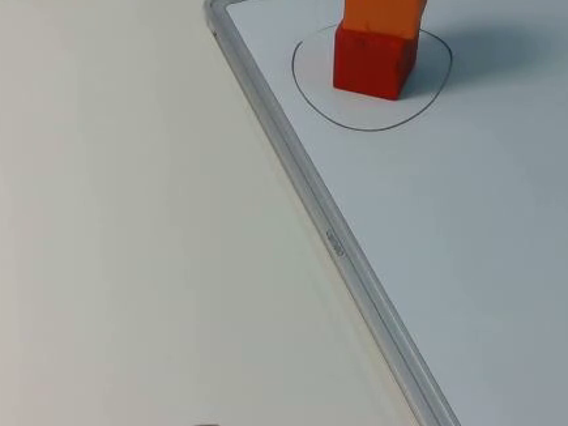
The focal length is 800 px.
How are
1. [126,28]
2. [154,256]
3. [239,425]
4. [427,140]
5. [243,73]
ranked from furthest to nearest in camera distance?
[126,28], [243,73], [427,140], [154,256], [239,425]

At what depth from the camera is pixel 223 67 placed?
2.114 feet

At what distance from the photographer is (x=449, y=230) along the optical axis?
0.515m

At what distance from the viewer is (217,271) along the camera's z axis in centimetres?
49.9

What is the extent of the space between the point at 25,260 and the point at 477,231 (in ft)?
0.945

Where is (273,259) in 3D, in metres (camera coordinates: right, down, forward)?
(-0.007, 0.029, 0.505)

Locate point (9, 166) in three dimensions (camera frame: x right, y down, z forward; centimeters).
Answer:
(-19.4, -3.3, 56.6)

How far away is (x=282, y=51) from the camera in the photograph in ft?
2.136

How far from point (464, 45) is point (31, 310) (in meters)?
0.390

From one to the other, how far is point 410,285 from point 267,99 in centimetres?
20.0

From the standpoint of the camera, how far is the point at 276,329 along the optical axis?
0.468 m

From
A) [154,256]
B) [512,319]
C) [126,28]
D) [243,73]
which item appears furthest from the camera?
[126,28]

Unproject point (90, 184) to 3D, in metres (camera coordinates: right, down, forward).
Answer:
(-0.134, -0.019, 0.553)

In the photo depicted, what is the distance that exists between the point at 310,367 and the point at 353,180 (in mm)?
150

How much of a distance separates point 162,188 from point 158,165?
24 millimetres

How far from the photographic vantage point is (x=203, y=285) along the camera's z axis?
1.612 feet

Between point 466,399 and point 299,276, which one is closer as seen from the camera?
point 466,399

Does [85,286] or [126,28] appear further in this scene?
[126,28]

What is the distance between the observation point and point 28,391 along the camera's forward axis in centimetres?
44.2

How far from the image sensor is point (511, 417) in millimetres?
425

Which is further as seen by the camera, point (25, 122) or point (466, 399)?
point (25, 122)

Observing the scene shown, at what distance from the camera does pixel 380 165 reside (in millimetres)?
557

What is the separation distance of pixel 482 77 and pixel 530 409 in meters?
0.284
